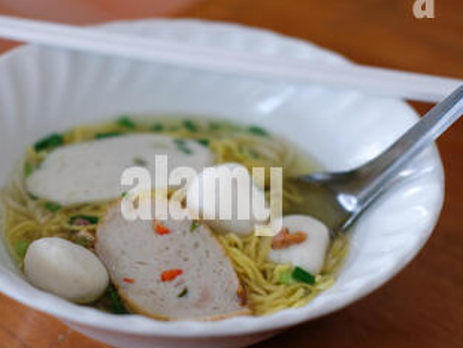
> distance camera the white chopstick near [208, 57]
398 millimetres
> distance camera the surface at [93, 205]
392 millimetres
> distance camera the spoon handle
359 millimetres
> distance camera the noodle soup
392 millimetres
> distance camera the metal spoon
364 millimetres
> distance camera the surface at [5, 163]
386 millimetres
